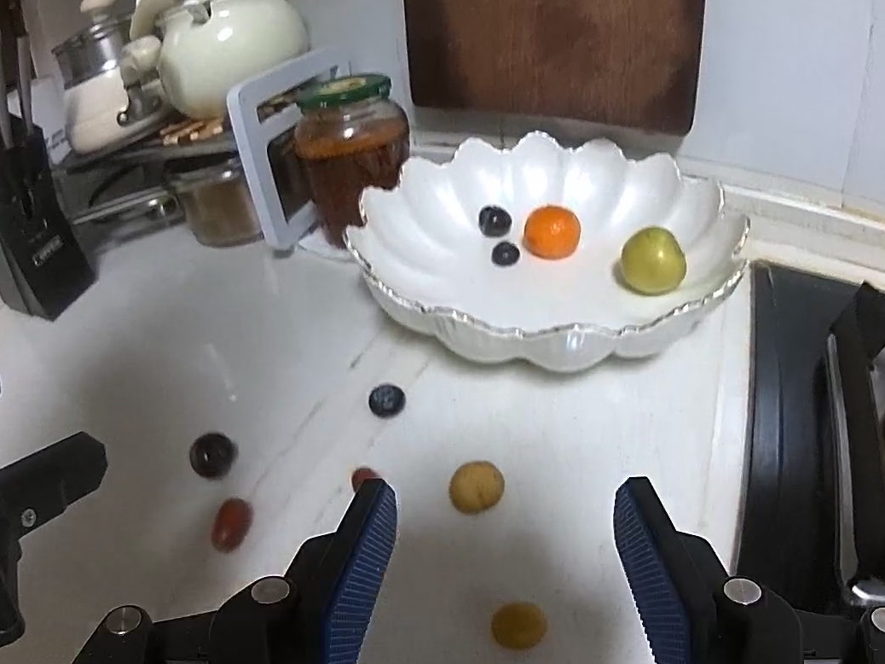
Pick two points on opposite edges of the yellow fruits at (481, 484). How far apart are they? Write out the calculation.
True size ≈ 2.8 cm
Edges: (449, 495), (503, 477)
Size in pixels = √((503 − 449)² + (495 − 477)²) = 57 px
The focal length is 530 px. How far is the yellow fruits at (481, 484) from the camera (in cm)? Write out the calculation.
Depth = focal length × true size ÷ size in pixels = 530 × 2.8 ÷ 57 = 26.0 cm
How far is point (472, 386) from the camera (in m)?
0.33
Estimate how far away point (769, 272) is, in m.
0.39
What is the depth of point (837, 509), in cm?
22.8
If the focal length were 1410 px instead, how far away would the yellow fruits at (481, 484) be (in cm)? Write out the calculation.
Depth = focal length × true size ÷ size in pixels = 1410 × 2.8 ÷ 57 = 69.3 cm
